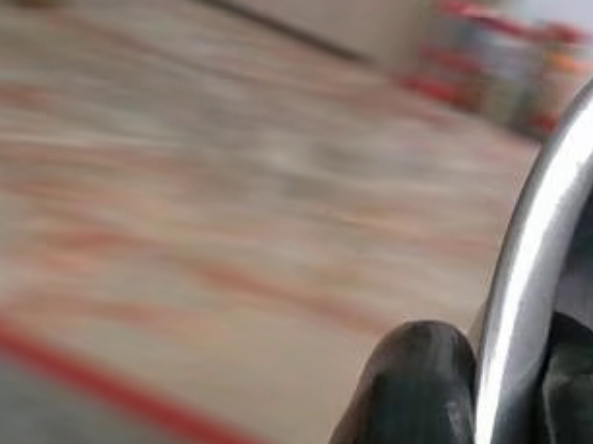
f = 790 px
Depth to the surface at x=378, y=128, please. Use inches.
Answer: Approx. 34.0 inches.
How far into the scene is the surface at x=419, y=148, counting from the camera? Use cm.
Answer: Approx. 84.4 centimeters.
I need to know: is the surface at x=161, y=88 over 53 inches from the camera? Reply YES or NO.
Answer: NO.
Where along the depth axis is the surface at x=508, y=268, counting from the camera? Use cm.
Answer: Approx. 8.0 centimeters.
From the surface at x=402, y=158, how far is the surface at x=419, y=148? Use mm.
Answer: Approx. 42 millimeters.
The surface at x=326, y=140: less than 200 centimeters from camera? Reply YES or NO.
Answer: YES.
